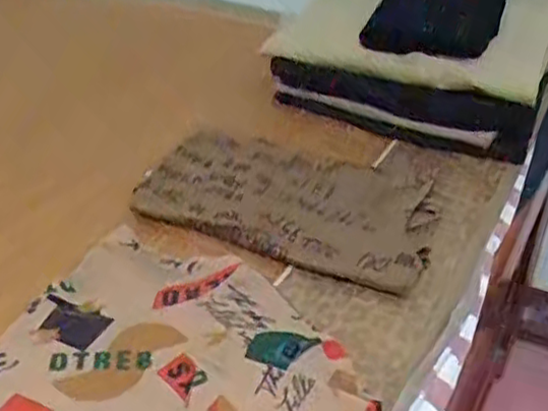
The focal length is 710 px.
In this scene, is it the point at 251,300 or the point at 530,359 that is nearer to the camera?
the point at 251,300

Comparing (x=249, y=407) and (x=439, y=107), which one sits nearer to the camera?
(x=249, y=407)

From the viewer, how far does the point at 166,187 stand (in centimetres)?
60.7

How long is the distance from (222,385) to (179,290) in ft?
0.322

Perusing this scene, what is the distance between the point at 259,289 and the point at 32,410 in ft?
0.579

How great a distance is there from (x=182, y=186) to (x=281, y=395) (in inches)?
8.66

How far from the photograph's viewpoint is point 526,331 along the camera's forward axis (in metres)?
1.113

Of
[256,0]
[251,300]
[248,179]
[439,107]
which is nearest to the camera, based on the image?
[251,300]

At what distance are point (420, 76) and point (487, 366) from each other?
0.555 meters

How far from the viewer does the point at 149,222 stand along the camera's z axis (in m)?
0.596

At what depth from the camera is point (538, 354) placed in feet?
3.620

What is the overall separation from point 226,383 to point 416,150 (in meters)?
0.369

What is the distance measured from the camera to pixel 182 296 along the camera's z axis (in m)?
0.537

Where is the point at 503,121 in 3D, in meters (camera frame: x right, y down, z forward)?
(0.228, -0.083, 0.699)

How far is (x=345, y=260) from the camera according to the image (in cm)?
57.6

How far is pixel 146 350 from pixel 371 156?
40.1cm

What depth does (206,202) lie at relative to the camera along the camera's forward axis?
0.601 m

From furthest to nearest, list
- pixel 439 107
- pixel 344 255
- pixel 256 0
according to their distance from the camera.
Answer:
pixel 256 0 > pixel 439 107 > pixel 344 255

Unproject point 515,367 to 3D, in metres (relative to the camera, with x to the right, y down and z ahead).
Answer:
(0.376, 0.252, 1.094)

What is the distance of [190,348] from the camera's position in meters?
0.489

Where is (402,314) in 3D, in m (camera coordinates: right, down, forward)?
(0.096, 0.082, 0.531)

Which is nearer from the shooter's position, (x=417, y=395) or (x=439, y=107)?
(x=417, y=395)

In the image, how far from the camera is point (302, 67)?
0.770 metres
